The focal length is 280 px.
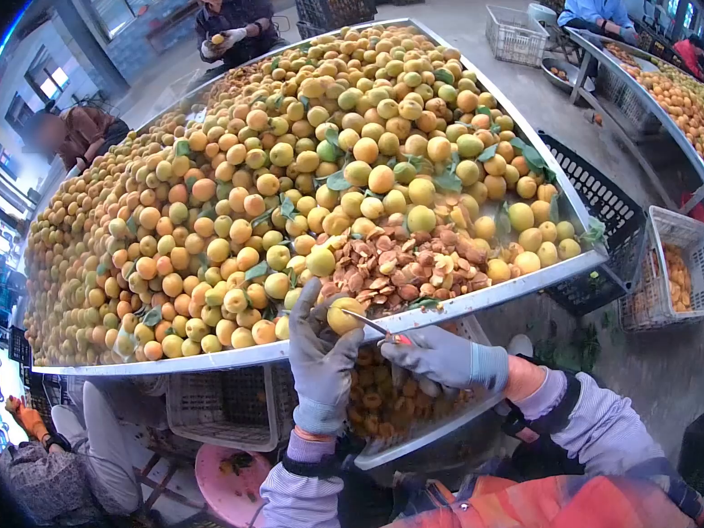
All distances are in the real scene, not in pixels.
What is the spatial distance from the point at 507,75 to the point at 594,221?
5.285ft

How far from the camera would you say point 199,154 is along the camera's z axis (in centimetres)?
57.1

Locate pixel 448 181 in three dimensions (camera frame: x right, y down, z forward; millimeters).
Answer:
(158, -135, 424)

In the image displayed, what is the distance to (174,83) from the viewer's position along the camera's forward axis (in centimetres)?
148.1

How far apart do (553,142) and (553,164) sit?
411 millimetres

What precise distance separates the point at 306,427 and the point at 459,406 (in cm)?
42.6

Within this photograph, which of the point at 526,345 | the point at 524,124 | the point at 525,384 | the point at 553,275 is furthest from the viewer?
the point at 526,345

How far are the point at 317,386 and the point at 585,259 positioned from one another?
0.431 metres

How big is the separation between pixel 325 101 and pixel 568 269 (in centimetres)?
57.7

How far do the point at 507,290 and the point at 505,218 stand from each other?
0.424ft

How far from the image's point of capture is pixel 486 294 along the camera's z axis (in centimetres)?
34.4

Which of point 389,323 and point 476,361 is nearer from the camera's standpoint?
point 476,361

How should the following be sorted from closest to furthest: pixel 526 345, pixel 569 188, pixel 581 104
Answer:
pixel 569 188
pixel 526 345
pixel 581 104

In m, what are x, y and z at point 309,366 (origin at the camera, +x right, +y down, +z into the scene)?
(-0.044, 0.105, 0.271)

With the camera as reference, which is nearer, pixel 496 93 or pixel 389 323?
pixel 389 323

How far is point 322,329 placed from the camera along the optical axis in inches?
12.52

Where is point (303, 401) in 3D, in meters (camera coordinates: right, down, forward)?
(-0.053, 0.147, 0.269)

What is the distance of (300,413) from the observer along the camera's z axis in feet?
0.875

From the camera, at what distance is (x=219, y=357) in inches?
15.56

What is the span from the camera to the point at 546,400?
0.218 meters

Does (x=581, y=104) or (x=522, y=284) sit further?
(x=581, y=104)

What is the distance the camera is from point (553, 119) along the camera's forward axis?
1141 millimetres

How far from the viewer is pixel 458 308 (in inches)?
13.58
